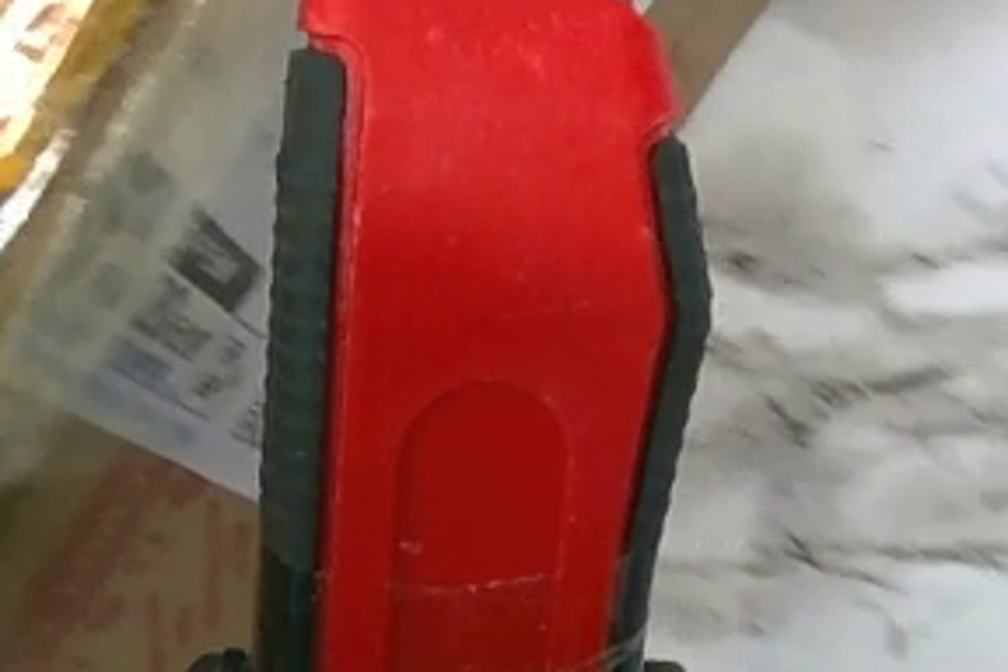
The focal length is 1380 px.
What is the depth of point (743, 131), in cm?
22.2
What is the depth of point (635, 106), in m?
0.107
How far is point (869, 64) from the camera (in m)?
0.217
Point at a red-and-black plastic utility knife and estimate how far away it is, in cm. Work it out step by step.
Position in the image: (491, 271)
Endpoints: (264, 497), (659, 519)
Apparent span = √((659 - 264)² + (519 - 497)²) = 396 px
Actual span ≈ 3.2 cm
Depth = focal length · actual span / apparent span = 1380 · 3.2 / 396 = 11.2 cm
